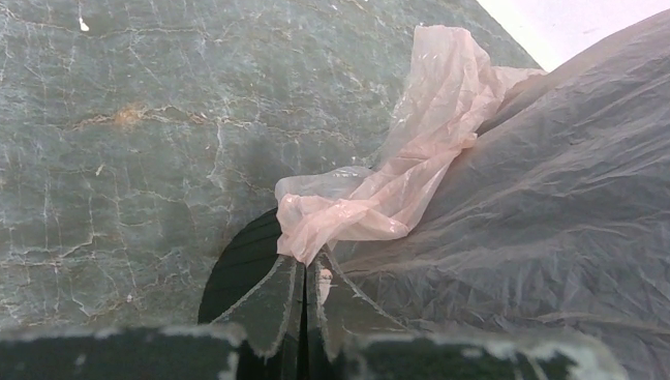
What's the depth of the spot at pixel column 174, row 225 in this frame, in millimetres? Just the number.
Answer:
263
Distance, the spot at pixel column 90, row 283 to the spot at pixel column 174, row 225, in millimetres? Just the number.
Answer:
56
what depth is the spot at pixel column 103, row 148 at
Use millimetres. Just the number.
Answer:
243
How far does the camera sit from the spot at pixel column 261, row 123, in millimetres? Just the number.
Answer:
326
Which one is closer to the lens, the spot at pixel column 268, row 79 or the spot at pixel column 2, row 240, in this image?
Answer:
spot at pixel column 2, row 240
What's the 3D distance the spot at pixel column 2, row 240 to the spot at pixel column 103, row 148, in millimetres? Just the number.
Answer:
69
